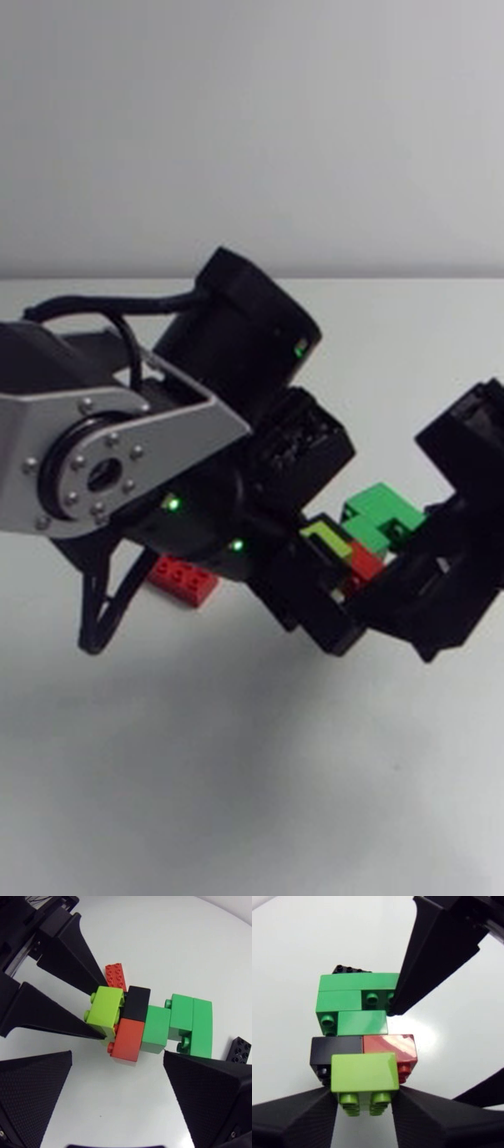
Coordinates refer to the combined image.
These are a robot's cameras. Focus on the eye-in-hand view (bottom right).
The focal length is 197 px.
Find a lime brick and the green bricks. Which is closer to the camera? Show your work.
Lime brick: at (365, 1074), depth ~ 9.1 cm
Green bricks: at (355, 994), depth ~ 13.6 cm
Comparison: 9.1 < 13.6
Closer to the camera: lime brick
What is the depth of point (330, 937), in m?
0.36
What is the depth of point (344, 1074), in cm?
9.0
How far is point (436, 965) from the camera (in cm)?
11.4
